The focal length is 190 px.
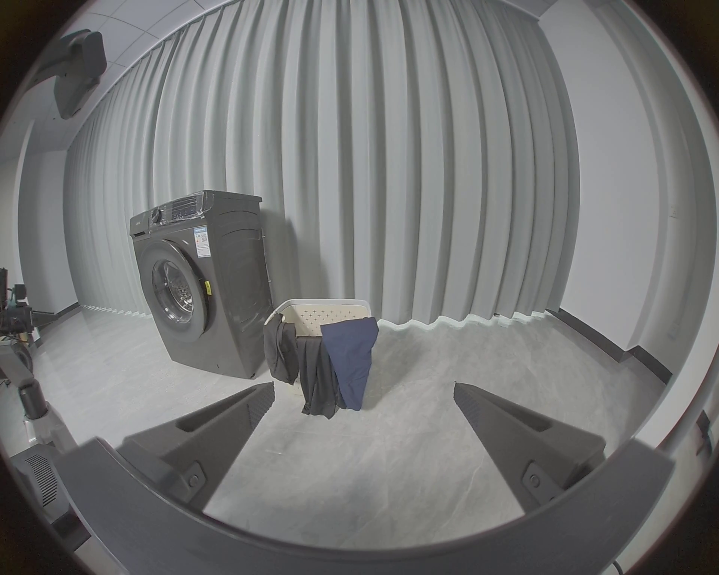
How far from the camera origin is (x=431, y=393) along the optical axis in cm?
74.4

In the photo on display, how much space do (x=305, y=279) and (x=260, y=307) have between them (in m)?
0.329

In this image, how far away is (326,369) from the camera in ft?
2.046

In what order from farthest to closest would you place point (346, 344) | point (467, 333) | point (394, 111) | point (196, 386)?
point (467, 333), point (394, 111), point (196, 386), point (346, 344)

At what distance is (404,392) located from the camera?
0.763 meters

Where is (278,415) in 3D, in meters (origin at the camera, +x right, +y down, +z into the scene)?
(-0.317, 0.503, 0.646)

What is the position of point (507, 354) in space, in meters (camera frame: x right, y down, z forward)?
(0.846, 0.385, 0.917)

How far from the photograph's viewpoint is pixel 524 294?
3.951 feet

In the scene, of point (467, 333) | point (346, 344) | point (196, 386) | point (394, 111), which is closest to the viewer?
point (346, 344)

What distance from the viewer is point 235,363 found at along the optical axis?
75.7 centimetres

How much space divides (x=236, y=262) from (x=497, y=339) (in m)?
1.500

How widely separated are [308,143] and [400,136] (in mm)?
515

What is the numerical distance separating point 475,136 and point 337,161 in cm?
81.8

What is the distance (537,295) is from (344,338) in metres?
1.587

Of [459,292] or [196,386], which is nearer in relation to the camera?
[196,386]

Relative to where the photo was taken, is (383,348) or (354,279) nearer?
(383,348)

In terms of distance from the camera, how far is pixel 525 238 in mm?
1040

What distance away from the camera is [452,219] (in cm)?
108.8

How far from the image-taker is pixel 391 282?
3.928ft

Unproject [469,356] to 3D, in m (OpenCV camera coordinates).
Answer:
(0.599, 0.376, 0.948)

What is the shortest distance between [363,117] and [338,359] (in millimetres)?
1191

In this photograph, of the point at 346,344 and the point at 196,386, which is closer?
the point at 346,344

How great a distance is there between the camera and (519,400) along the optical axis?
62.1 centimetres
